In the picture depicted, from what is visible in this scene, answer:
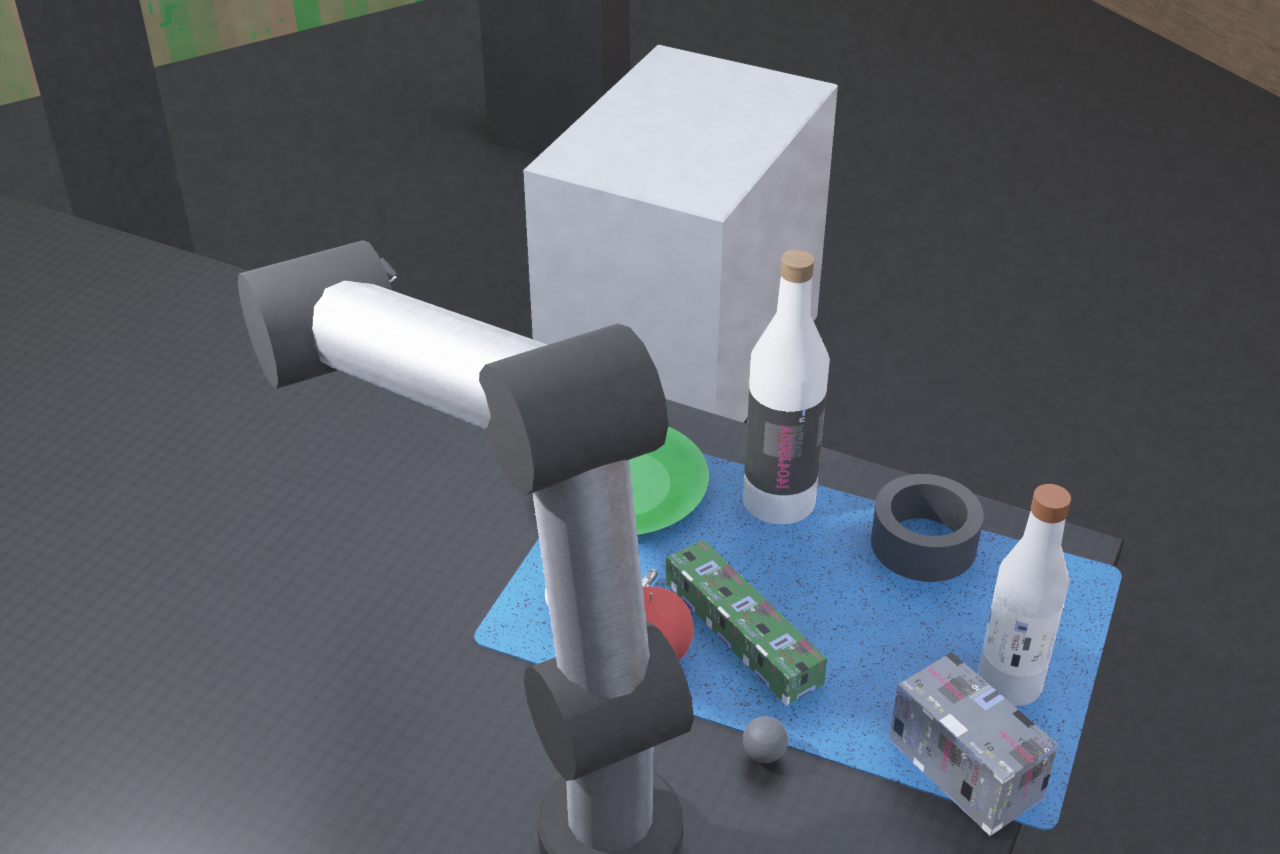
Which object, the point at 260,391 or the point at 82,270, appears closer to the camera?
the point at 260,391

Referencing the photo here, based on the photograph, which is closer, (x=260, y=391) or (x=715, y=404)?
(x=260, y=391)

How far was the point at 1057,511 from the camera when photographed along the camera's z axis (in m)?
1.283

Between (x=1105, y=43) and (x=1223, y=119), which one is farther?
(x=1105, y=43)

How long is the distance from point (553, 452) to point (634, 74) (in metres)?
2.191

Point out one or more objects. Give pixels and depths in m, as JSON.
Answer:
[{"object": "box", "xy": [972, 742], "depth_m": 1.290}]

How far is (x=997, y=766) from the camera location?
1271mm

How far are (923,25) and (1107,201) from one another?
101.4cm

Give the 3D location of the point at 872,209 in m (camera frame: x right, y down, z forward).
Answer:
(0.561, -0.525, 3.759)

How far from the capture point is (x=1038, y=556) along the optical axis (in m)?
1.315

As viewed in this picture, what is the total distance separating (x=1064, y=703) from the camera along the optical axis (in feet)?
4.656

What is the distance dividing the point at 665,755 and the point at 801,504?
1.091ft

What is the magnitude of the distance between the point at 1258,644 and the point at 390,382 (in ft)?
6.668

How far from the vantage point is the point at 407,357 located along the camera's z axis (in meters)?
1.106

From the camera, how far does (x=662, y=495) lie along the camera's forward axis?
1629mm

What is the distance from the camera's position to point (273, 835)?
4.306 ft

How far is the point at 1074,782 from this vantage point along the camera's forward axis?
2459mm

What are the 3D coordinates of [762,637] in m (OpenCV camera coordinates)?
(0.113, 0.193, 1.431)
